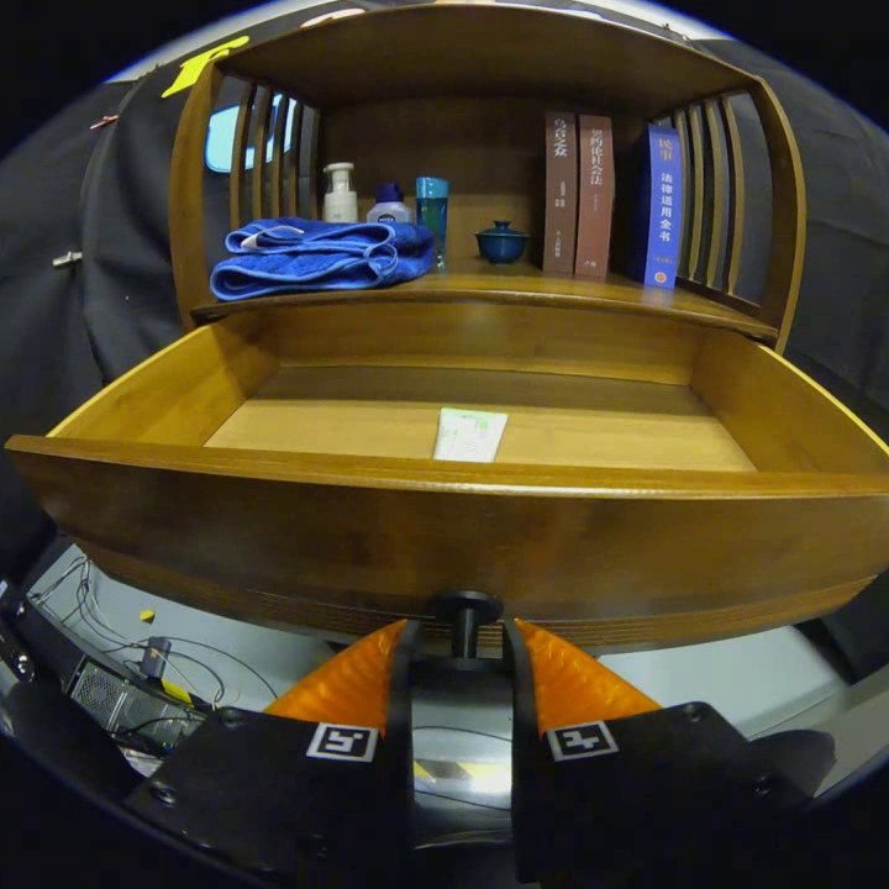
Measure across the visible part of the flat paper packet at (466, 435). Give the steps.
Real size ≈ 4.9 cm
Endpoints: (437, 433), (501, 439)
Size in the image = √((501 - 437)² + (439 - 433)²) = 64 px
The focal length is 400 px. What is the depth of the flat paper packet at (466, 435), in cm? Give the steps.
Distance from the camera = focal length × real size / size in the image = 400 × 4.9 / 64 = 30.6 cm
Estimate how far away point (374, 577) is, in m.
0.139
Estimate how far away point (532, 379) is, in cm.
40.8
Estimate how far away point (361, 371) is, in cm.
42.4
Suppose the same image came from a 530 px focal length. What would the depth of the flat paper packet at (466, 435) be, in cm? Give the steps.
Distance from the camera = focal length × real size / size in the image = 530 × 4.9 / 64 = 40.6 cm
